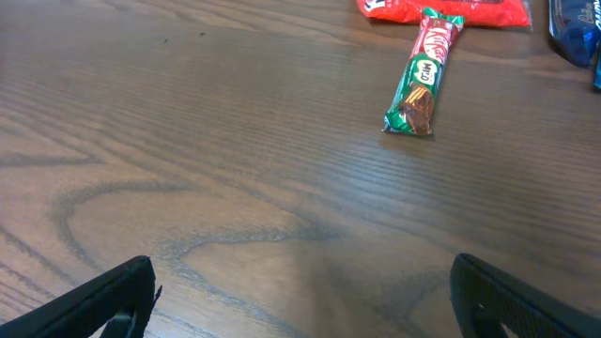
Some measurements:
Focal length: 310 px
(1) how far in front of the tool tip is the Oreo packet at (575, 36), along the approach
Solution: 19.2 centimeters.
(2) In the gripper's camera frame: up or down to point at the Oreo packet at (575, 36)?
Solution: Up.
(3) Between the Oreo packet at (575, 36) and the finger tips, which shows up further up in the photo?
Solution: The Oreo packet at (575, 36).
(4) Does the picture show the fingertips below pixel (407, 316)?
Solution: No.
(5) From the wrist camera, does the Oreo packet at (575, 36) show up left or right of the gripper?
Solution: Right.
